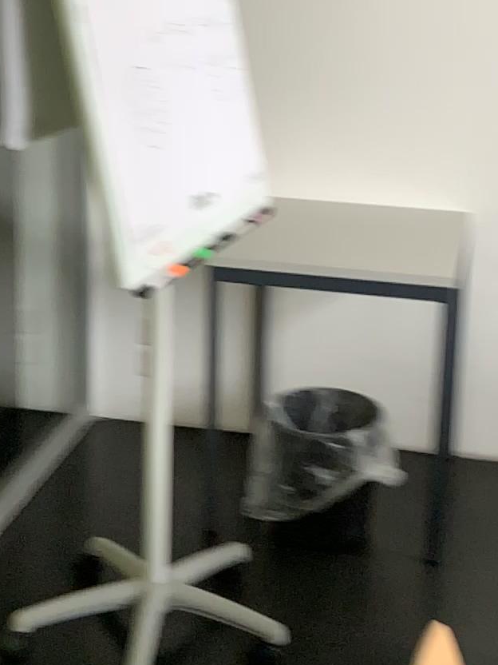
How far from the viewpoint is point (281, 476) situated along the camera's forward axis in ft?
10.6

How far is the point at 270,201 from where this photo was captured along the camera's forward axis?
10.6ft

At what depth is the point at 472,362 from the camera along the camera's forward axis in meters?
3.62

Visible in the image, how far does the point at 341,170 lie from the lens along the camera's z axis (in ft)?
11.5

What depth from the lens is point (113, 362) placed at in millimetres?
3942

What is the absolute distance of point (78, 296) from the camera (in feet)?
12.7

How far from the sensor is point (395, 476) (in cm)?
361

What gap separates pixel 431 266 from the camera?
302 cm
